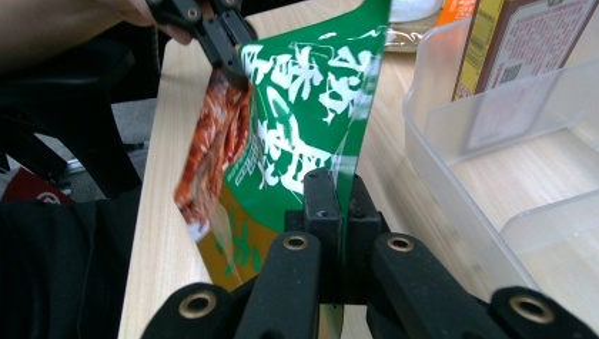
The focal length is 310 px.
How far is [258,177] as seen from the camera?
155mm

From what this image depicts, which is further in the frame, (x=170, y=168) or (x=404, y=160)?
(x=170, y=168)

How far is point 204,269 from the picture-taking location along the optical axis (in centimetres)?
21.6

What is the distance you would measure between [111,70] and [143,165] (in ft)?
3.107

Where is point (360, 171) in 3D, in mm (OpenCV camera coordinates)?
(49, 2, 249)

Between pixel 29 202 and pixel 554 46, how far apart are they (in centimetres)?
45.8

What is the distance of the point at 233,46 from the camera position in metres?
0.184

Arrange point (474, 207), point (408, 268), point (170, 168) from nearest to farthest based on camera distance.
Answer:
1. point (408, 268)
2. point (474, 207)
3. point (170, 168)

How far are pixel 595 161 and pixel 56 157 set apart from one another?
1.592 meters

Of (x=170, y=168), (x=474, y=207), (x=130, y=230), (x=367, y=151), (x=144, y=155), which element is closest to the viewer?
(x=474, y=207)

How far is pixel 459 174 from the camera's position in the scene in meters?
0.232

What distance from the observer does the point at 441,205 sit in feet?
0.687

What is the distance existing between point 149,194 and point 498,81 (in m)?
0.277

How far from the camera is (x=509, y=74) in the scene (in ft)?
0.612

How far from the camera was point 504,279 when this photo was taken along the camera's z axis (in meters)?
0.156

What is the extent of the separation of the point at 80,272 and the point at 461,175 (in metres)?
0.325

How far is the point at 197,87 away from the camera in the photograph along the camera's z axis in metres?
0.366

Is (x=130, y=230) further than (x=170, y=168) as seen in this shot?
Yes

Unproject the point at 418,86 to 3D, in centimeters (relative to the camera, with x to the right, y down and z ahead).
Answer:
(8.3, -5.8, 21.6)

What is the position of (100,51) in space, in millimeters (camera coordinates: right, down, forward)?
(-227, -134, 351)

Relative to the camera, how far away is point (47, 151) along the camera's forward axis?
4.023 ft

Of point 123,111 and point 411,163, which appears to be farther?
point 123,111

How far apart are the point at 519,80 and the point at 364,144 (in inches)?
4.54
